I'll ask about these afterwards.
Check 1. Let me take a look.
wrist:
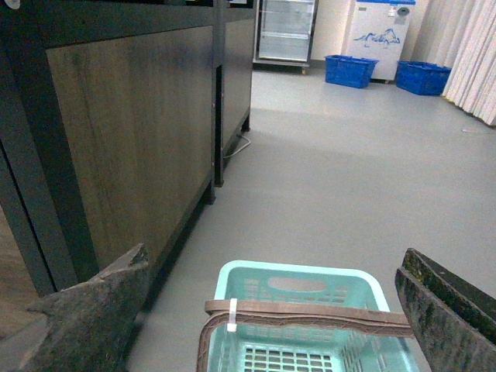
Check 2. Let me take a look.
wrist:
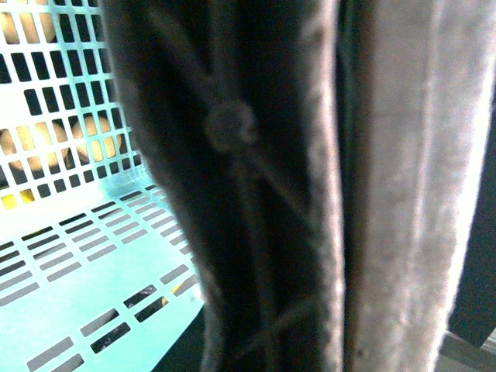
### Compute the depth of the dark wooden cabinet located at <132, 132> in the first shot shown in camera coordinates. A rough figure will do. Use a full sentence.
The depth at the dark wooden cabinet located at <132, 132> in the first shot shown is 18 inches.

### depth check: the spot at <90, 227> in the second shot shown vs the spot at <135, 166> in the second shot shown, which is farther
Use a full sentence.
Of the two, the spot at <90, 227> in the second shot shown and the spot at <135, 166> in the second shot shown, the farther is the spot at <135, 166> in the second shot shown.

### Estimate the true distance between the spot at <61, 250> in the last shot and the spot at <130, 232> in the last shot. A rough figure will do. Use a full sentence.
The real-world distance between the spot at <61, 250> in the last shot and the spot at <130, 232> in the last shot is approximately 2 inches.

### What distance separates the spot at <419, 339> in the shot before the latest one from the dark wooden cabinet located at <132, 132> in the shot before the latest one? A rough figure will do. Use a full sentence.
The segment joining the spot at <419, 339> in the shot before the latest one and the dark wooden cabinet located at <132, 132> in the shot before the latest one has a length of 18 inches.

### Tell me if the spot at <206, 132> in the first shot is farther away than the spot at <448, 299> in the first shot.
Yes

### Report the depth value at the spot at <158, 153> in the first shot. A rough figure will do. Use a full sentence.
From where the picture was taken, the spot at <158, 153> in the first shot is about 23 inches away.

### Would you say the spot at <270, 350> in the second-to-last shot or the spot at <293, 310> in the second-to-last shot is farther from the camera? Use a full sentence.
In terms of distance to the camera, between the spot at <270, 350> in the second-to-last shot and the spot at <293, 310> in the second-to-last shot the larger belongs to the spot at <270, 350> in the second-to-last shot.

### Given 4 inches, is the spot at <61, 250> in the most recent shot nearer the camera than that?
No

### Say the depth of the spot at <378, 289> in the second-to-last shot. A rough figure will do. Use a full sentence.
The spot at <378, 289> in the second-to-last shot has a depth from the camera of 22 inches.

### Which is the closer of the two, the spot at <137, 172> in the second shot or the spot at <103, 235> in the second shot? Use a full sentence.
Between the spot at <137, 172> in the second shot and the spot at <103, 235> in the second shot, the lens is nearest to the spot at <103, 235> in the second shot.

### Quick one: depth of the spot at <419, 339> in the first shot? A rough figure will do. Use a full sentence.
The distance between the lens and the spot at <419, 339> in the first shot is 3 inches.

